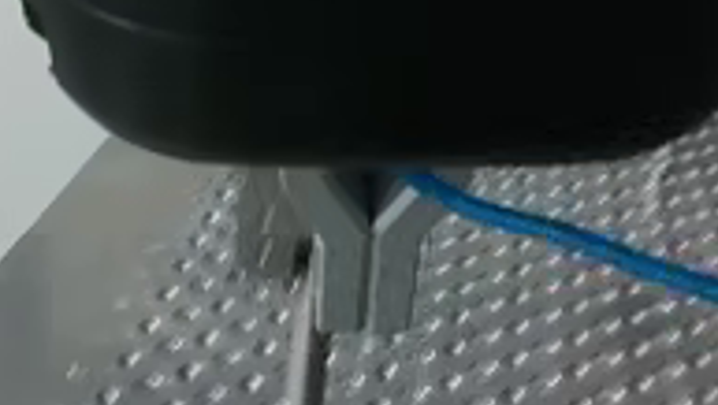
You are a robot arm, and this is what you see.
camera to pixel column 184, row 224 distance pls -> 43.3 centimeters
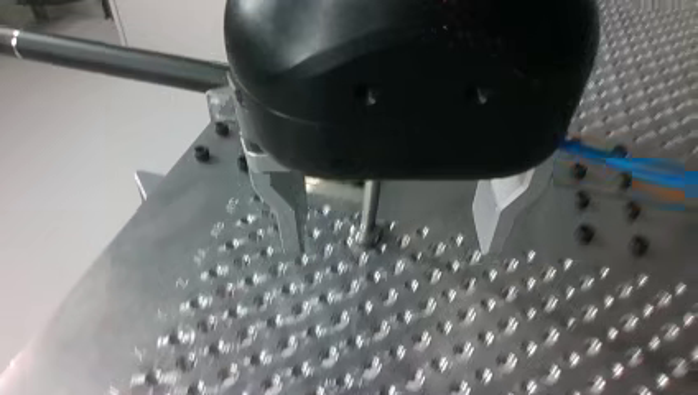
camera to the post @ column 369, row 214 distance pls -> 27.1 centimeters
